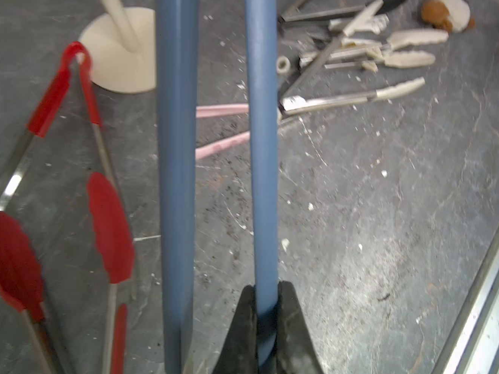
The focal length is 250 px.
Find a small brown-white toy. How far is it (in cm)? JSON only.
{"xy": [445, 11], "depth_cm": 41.8}
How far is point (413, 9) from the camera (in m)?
0.454
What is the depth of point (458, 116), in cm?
38.4
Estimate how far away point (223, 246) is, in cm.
27.9
